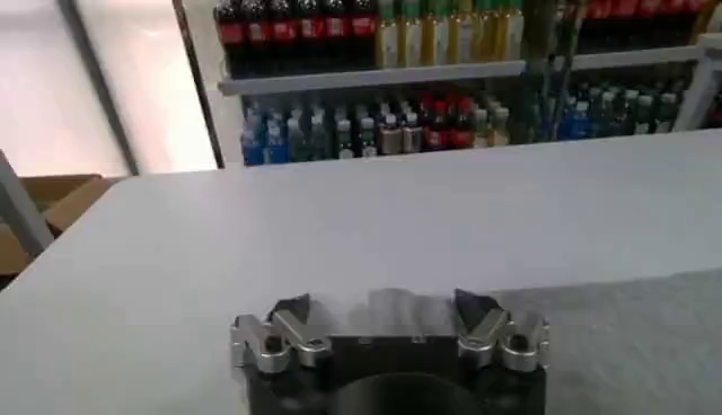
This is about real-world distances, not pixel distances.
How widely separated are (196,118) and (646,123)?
5.811 feet

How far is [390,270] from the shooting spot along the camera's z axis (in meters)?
0.255

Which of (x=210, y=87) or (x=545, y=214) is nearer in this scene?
(x=545, y=214)

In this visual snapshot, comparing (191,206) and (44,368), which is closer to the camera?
(44,368)

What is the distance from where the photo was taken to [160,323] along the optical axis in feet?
0.738

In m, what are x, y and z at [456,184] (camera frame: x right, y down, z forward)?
(0.089, -0.026, 0.351)

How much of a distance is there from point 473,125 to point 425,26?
331 millimetres

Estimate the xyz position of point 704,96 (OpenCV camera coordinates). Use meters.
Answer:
(0.915, -0.309, 0.990)

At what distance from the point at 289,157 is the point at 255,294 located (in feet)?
3.163

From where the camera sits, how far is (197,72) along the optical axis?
0.924 m

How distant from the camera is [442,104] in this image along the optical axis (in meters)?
1.142

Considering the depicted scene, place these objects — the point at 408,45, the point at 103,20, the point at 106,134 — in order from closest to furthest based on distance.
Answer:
the point at 408,45 → the point at 103,20 → the point at 106,134

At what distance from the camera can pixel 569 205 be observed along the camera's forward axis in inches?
12.17

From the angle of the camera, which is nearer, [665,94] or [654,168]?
[654,168]

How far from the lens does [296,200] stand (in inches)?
13.47

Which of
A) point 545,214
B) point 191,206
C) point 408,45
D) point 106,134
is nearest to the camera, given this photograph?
point 545,214

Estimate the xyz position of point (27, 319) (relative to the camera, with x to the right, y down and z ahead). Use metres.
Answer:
(-0.211, 0.068, 0.233)

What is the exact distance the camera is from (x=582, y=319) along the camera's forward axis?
21.1cm

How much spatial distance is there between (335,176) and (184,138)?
161.9cm

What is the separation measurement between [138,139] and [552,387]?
196.6 centimetres

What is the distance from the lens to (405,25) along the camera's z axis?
1.020 meters

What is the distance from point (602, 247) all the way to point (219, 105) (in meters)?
1.250

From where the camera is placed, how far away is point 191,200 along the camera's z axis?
35.2 cm
